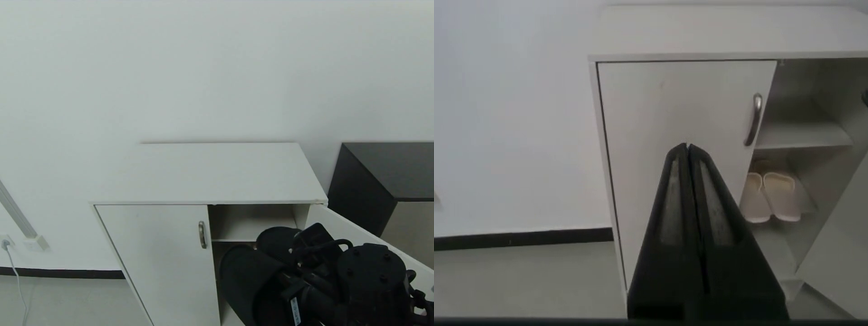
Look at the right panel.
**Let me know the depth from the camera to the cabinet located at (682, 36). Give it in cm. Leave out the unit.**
39.9

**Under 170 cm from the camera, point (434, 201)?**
yes

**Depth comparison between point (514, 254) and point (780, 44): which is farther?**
point (514, 254)

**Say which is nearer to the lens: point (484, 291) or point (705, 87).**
point (705, 87)

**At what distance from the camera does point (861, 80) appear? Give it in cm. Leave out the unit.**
53.9

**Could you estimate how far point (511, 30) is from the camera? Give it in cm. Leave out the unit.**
59.5

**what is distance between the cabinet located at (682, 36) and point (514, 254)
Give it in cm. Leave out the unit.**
89.9

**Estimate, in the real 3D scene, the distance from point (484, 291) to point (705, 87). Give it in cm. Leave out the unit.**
91.7

